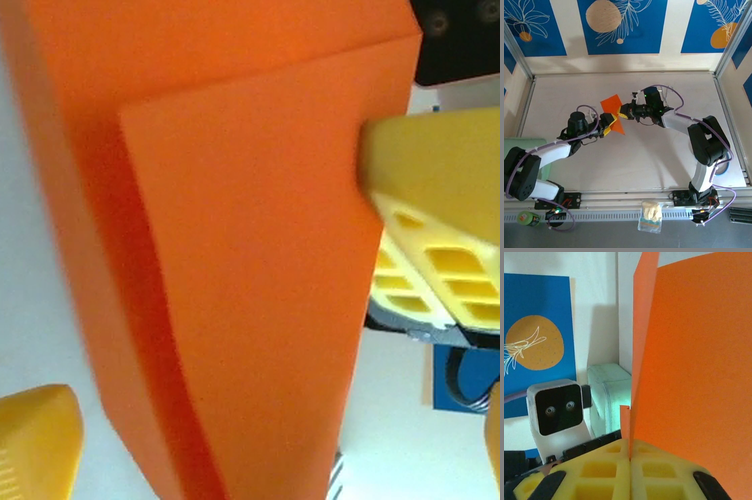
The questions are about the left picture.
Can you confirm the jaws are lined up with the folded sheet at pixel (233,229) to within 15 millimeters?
No.
